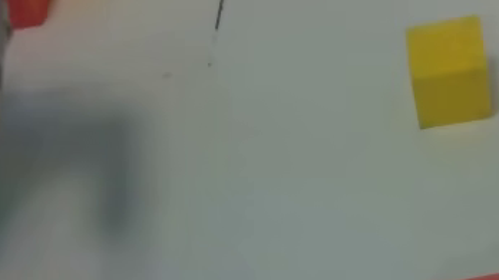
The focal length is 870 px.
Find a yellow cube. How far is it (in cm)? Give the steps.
Location: (449, 66)
Endpoints: (440, 21), (458, 123)
Apparent span = sqrt((458 - 440)^2 + (123 - 21)^2) = 104 px
Physical span: about 5.5 cm
Distance = focal length * physical span / apparent span = 870 * 5.5 / 104 = 46.0 cm
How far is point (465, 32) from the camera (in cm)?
46.9
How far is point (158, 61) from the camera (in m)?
0.561
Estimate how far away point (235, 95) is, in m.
0.530
